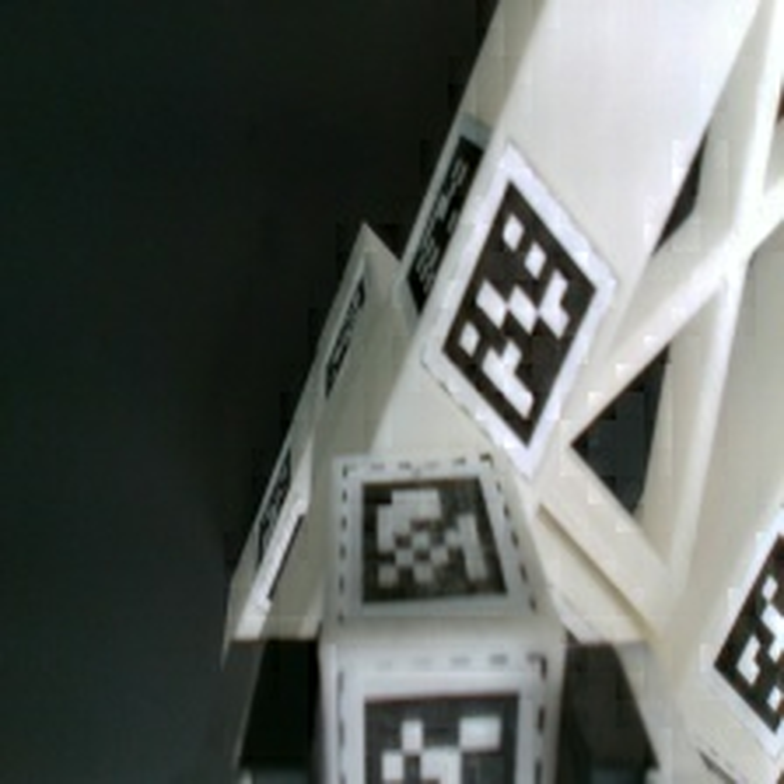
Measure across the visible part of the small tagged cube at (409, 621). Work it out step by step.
Physical span ≈ 2.6 cm
Endpoints: (327, 621), (554, 621)
Span in the image = 554 - 327 = 227 px
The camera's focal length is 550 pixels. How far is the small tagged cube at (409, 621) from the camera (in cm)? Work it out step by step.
Distance from the camera = focal length × physical span / span in the image = 550 × 2.6 / 227 = 6.3 cm
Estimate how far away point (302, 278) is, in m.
0.188
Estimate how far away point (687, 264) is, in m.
0.102
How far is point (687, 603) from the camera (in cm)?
11.2
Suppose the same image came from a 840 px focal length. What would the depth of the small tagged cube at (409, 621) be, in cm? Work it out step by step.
Distance from the camera = focal length × physical span / span in the image = 840 × 2.6 / 227 = 9.6 cm
